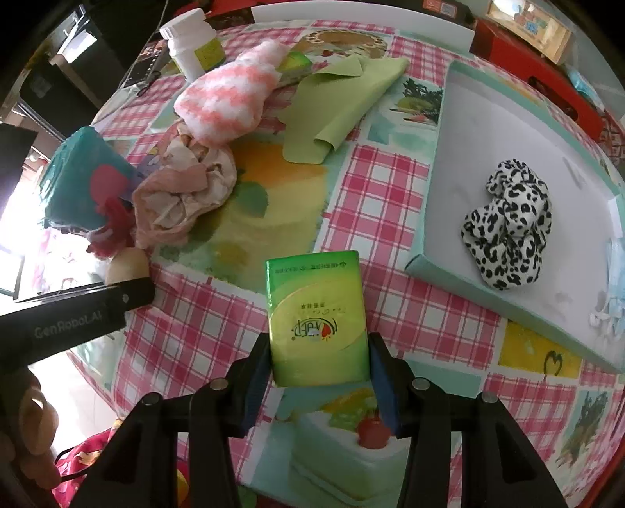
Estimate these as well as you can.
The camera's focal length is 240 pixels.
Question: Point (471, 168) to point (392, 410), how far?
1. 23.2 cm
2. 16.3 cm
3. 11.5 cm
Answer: 2.

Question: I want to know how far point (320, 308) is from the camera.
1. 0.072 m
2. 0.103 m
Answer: 2.

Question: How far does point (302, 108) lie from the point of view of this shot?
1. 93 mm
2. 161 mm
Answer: 2.

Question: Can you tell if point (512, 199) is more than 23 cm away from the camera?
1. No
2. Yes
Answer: 1.

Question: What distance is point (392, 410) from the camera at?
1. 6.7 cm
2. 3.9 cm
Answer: 1.

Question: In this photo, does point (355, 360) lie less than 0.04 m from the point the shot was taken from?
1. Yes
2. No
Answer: 2.

